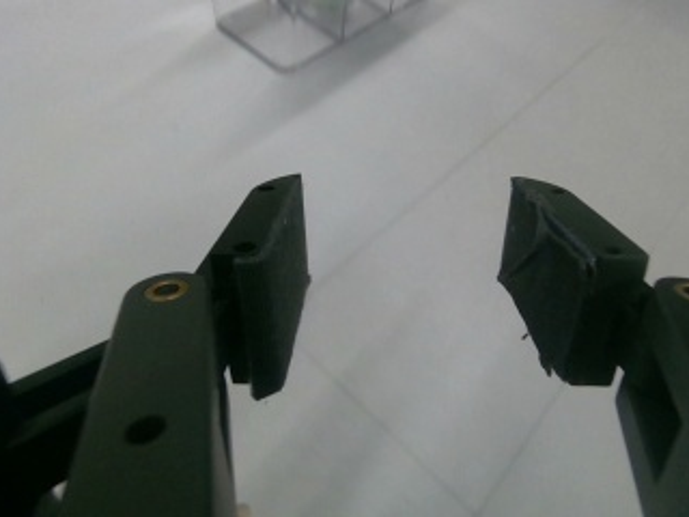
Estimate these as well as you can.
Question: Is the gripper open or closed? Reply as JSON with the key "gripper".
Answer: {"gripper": "open"}

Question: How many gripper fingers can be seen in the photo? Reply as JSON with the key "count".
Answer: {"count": 2}

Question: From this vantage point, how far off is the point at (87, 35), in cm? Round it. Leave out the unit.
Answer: 25

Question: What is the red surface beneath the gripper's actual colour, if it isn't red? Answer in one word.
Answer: White

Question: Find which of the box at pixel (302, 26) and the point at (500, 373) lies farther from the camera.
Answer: box at pixel (302, 26)

